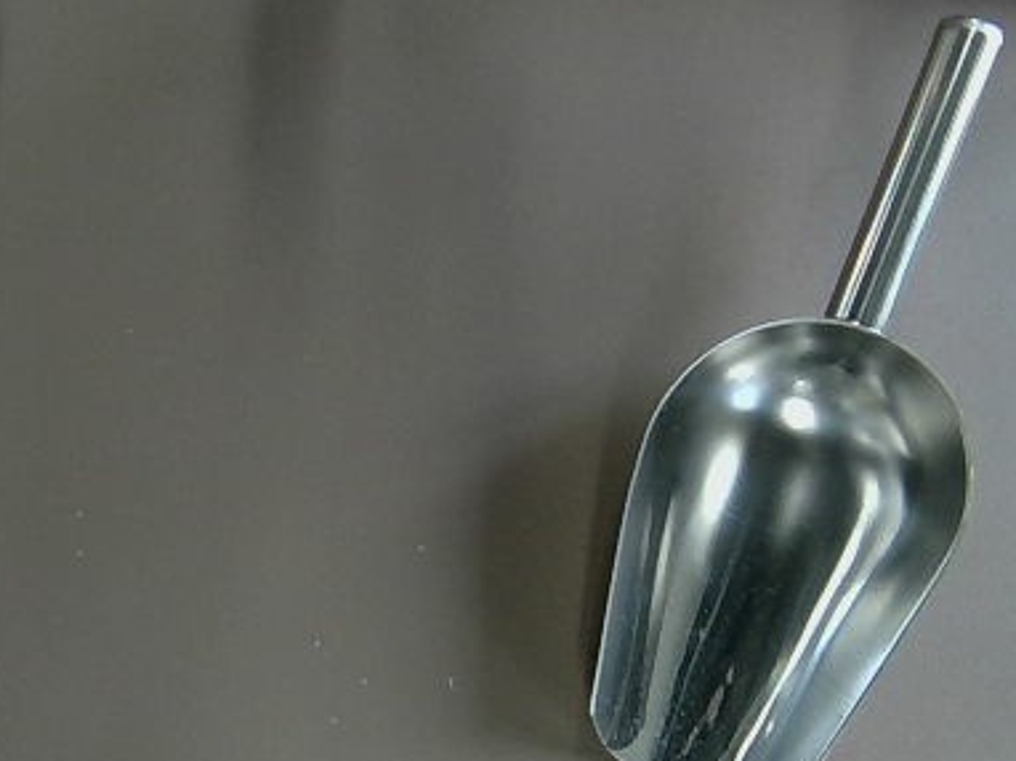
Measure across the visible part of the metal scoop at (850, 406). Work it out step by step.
Physical size ≈ 8.0 cm
Edges: (693, 362), (964, 439)
Apparent size = √((964 - 693)² + (439 - 362)²) = 282 px
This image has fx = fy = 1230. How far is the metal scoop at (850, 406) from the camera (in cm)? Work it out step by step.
Depth = focal length × physical size / apparent size = 1230 × 8.0 / 282 = 34.9 cm
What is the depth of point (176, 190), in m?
0.388
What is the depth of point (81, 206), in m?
0.385
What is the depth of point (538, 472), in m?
0.391
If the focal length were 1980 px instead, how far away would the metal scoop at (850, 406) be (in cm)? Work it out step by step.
Depth = focal length × physical size / apparent size = 1980 × 8.0 / 282 = 56.2 cm
